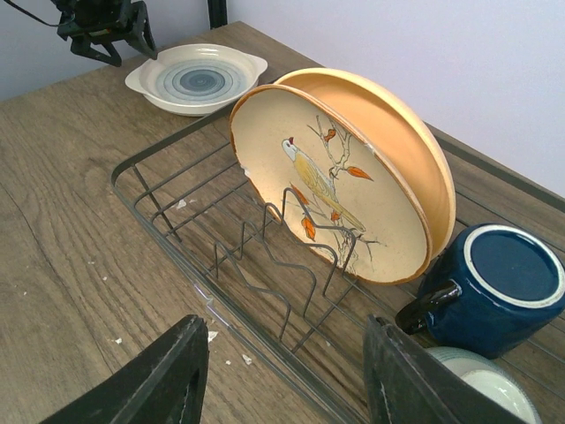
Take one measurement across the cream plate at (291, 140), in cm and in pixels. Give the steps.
Physical size ≈ 18.5 cm
Edges: (242, 98), (418, 274)
Size in pixels = √((418 − 242)² + (274 − 98)²) = 249 px
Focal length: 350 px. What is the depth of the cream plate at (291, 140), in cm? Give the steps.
Depth = focal length × physical size ÷ size in pixels = 350 × 18.5 ÷ 249 = 26.0 cm
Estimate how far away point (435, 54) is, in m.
0.468
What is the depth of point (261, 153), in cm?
32.2
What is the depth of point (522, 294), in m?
0.239
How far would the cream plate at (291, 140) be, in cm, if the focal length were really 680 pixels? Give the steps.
Depth = focal length × physical size ÷ size in pixels = 680 × 18.5 ÷ 249 = 50.5 cm
